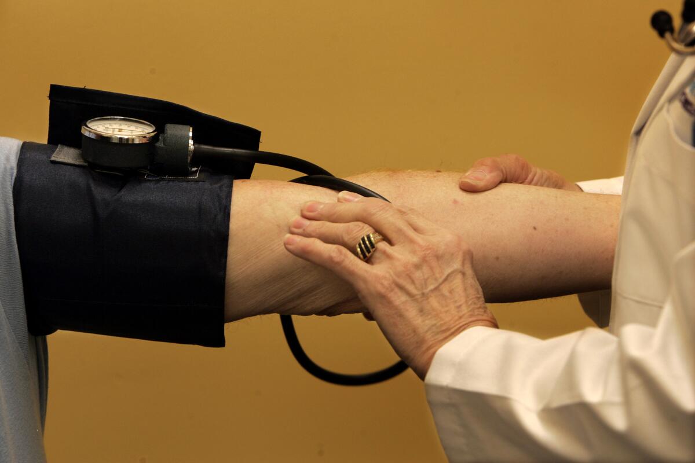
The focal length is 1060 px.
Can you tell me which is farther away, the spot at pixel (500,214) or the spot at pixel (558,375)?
spot at pixel (500,214)

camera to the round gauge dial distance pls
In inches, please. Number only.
28.1

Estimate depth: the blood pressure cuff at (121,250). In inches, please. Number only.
27.4

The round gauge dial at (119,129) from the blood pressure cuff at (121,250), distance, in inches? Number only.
3.3

